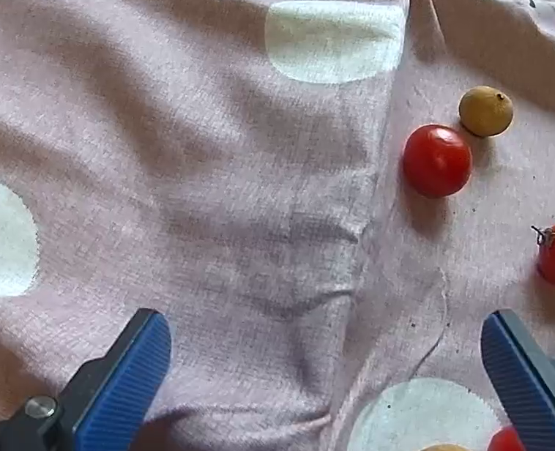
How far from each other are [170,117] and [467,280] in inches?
5.21

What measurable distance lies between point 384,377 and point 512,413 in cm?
5.6

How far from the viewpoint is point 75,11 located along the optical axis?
0.18 meters

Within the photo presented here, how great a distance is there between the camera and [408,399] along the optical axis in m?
0.14

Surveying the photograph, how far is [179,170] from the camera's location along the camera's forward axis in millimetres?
160

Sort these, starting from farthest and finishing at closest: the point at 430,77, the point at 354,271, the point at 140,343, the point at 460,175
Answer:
the point at 430,77, the point at 460,175, the point at 354,271, the point at 140,343

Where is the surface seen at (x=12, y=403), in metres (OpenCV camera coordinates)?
(-0.077, 0.052, 0.105)

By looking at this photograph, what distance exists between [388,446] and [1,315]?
0.12m

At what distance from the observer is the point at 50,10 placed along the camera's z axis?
0.599 ft

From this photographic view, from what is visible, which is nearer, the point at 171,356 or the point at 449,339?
the point at 171,356

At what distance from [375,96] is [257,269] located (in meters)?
0.08

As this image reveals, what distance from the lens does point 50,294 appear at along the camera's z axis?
0.13 m

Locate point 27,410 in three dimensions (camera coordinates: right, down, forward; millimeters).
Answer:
(-51, 37, 74)

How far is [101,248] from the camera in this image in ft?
0.47

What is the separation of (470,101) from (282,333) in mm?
146

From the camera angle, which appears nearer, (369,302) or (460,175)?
(369,302)

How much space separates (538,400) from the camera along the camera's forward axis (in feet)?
0.25

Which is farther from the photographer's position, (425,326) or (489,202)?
(489,202)

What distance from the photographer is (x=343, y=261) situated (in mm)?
125

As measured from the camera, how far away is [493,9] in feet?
0.72

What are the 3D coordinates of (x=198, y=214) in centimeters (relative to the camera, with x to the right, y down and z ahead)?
(-2.7, -0.4, 15.0)

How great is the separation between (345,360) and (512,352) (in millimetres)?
56

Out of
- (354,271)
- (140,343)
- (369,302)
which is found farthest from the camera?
(369,302)
